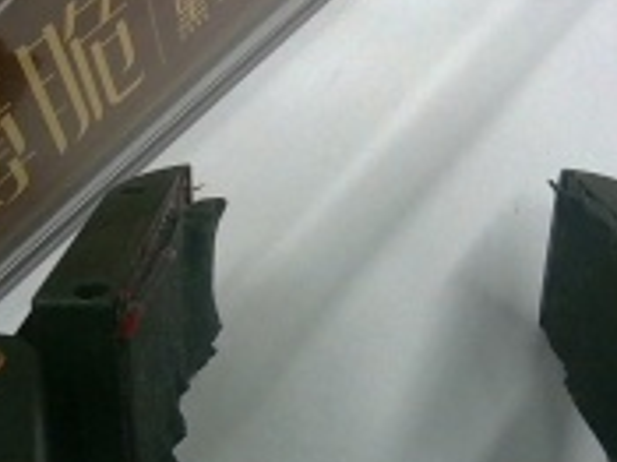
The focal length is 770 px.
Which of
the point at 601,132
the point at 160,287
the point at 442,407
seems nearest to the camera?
the point at 160,287

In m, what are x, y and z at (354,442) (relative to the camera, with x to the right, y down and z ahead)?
(0.006, 0.029, 0.106)

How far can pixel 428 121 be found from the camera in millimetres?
132

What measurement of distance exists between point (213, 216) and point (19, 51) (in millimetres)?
30

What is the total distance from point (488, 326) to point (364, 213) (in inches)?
1.03

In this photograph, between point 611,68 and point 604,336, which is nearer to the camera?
point 604,336

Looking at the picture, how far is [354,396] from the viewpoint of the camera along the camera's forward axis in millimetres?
109

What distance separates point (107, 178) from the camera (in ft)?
0.386

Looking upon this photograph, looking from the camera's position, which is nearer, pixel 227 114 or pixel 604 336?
pixel 604 336

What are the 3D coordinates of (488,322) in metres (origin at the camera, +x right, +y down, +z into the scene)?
(0.027, 0.014, 0.114)

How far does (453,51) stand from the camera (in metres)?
0.139

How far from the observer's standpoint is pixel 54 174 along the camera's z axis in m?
0.107

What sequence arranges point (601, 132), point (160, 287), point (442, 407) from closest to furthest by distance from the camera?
point (160, 287) < point (442, 407) < point (601, 132)

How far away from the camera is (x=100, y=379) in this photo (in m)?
0.068

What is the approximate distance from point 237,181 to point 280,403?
0.038 metres

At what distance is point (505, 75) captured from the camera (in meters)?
0.136

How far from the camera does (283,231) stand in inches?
4.79

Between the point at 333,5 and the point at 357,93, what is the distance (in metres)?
0.022

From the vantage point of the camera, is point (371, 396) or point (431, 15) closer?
point (371, 396)

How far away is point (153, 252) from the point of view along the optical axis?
78 mm

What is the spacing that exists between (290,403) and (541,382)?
0.036m

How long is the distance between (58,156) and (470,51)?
0.250 ft

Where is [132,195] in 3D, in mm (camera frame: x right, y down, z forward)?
(-20, -4, 86)
